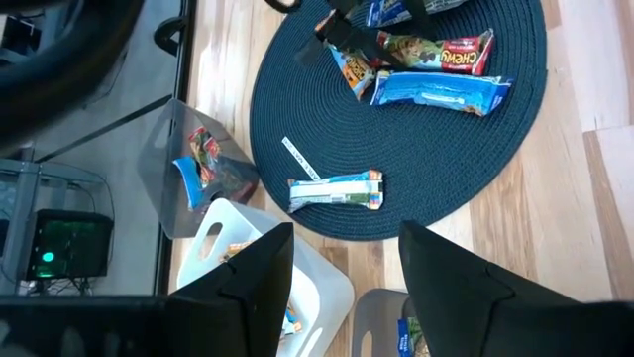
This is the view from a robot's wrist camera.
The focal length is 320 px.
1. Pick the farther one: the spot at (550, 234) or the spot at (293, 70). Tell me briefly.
The spot at (293, 70), I'd say.
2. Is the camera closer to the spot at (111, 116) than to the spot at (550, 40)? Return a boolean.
false
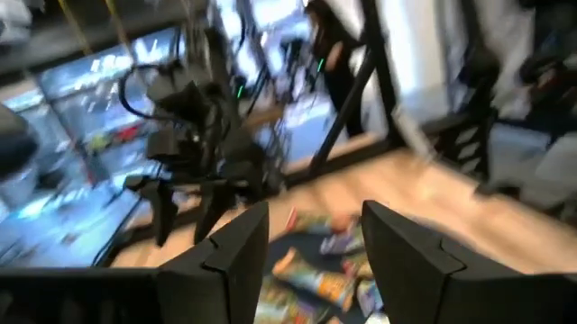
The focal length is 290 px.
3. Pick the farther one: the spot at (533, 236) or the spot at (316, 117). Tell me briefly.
The spot at (316, 117), I'd say.
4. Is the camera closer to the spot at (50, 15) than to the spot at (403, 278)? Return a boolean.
false
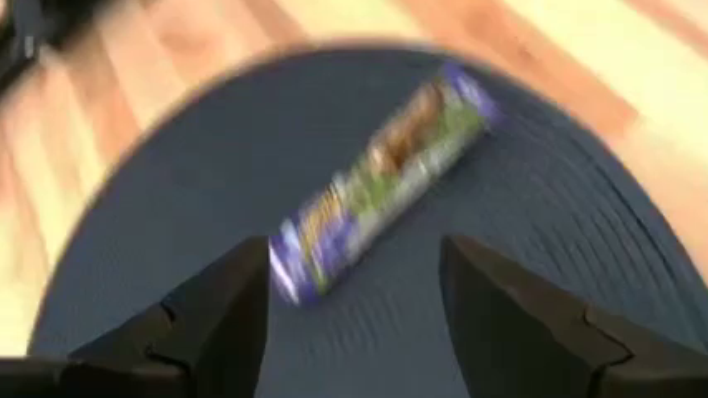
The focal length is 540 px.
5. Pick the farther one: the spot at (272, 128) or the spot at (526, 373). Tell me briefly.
The spot at (272, 128), I'd say.
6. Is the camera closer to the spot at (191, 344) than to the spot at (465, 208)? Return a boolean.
true
